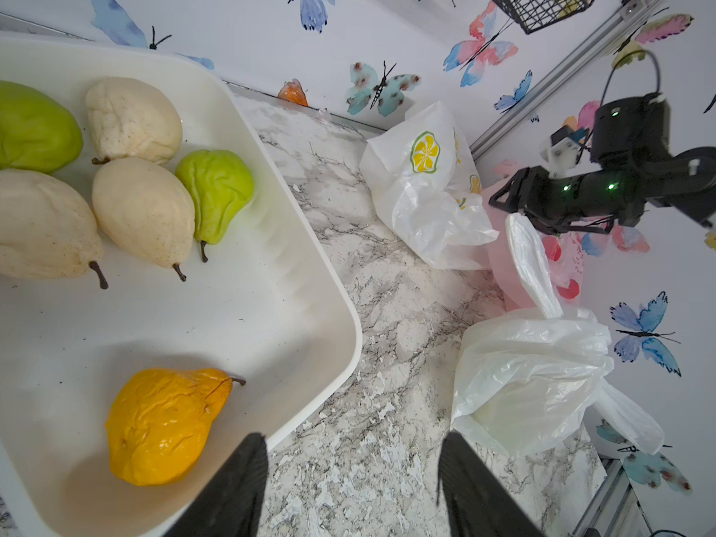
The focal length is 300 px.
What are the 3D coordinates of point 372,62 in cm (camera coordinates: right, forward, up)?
(2.4, 50.6, 32.0)

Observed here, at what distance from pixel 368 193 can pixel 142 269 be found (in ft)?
1.120

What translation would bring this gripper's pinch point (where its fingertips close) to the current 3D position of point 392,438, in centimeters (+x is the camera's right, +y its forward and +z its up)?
(4.3, 25.9, -13.5)

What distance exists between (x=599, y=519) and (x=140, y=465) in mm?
702

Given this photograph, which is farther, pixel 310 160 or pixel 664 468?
pixel 664 468

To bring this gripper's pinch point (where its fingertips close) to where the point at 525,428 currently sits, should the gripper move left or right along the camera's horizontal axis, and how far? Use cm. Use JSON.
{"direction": "right", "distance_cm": 20.3}

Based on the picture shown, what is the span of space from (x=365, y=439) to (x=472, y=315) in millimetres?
306

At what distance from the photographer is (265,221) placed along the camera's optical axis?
0.341m

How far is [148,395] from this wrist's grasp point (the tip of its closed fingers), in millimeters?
169

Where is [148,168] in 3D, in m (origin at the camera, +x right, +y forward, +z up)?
(-0.172, 0.242, 0.077)

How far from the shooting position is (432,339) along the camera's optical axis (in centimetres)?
45.9

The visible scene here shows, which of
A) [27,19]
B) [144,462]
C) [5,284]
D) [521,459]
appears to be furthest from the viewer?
[521,459]

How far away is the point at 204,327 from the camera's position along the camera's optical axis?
11.07 inches

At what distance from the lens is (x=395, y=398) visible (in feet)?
1.245

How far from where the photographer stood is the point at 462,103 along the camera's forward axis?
2.186 ft

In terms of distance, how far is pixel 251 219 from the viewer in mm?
353

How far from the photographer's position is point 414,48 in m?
0.509

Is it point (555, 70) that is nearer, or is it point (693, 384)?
point (693, 384)

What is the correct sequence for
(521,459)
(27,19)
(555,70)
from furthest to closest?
(555,70) → (521,459) → (27,19)

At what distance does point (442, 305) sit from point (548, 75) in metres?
0.558

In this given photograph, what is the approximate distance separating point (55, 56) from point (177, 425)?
0.297 m

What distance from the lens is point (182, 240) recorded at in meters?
0.252

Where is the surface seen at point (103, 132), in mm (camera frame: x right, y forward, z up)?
(-214, 248, 107)

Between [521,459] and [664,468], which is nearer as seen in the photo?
[521,459]

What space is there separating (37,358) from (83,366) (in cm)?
2.7

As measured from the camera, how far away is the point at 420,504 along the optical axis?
340mm

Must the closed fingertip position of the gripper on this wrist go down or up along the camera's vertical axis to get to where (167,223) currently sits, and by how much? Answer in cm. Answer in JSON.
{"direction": "up", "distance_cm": 8.6}
